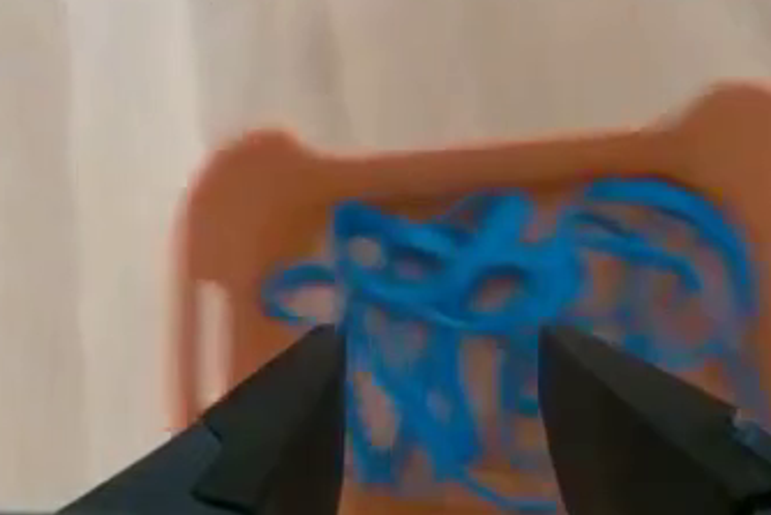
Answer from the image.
1. Checking alignment with the orange basket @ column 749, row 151: does the arm go left or right?
right
2. Going by the picture from the wrist, should the gripper shift up or shift down to point at the orange basket?
up
3. how much further does the gripper need to advance to be level with the orange basket
Report lengths in millimeters.
87 millimetres
